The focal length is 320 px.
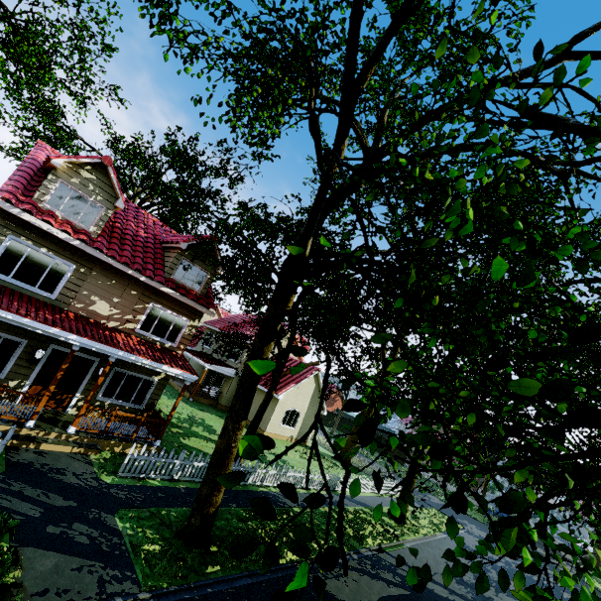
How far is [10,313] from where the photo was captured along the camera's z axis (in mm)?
9100

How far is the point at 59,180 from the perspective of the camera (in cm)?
1103

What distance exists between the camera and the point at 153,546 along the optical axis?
25.9ft

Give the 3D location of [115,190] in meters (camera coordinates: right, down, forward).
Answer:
(-7.02, -4.15, 12.17)

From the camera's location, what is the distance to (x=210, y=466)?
9.16 meters

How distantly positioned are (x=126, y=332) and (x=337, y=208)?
35.7 feet

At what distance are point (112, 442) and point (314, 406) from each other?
767 inches

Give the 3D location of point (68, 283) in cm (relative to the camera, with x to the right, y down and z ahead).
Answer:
(-842, -62, 1162)

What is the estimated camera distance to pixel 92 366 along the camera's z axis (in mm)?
12484

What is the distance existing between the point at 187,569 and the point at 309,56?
13.8m

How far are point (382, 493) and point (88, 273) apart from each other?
24270 mm

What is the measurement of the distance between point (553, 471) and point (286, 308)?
6.91 meters

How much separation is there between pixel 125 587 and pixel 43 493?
341 centimetres

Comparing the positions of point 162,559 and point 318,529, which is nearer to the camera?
point 162,559

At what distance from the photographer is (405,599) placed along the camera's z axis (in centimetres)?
1087

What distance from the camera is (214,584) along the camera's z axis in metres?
7.76

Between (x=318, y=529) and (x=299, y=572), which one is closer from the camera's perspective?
(x=299, y=572)

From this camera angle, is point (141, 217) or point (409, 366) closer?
point (409, 366)

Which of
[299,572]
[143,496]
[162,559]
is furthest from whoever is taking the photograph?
[143,496]

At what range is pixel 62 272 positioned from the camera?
11.5 metres

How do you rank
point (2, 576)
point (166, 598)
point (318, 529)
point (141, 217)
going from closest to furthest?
point (2, 576) < point (166, 598) < point (318, 529) < point (141, 217)

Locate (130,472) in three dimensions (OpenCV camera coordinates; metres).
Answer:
(-5.64, 5.72, 10.49)

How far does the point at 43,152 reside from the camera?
13.0 meters
